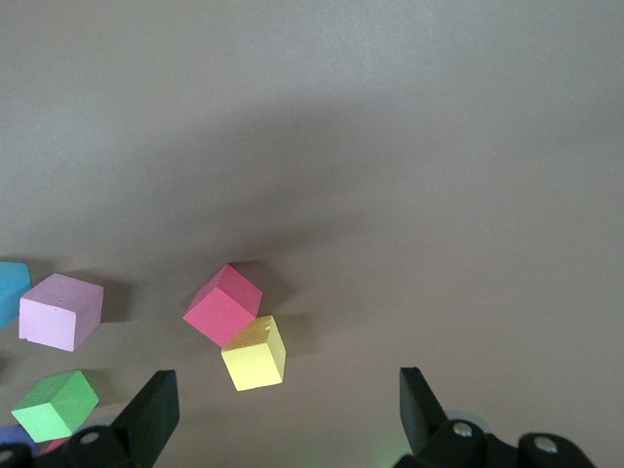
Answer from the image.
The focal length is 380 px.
If a perception system reported the yellow block @ column 254, row 356's side relative to the gripper in the camera view with left and right swapped by a bug, which side would it report, right or left?

right

If a gripper meant to grasp the rightmost of the yellow block @ column 254, row 356 or the mauve block @ column 61, row 309 in the image slipped onto the other one, which did it end up grasping?

the mauve block

Should a stitched panorama frame go on the right or left edge to reveal more space on the side of the gripper opposite the mauve block @ column 61, row 309?

right

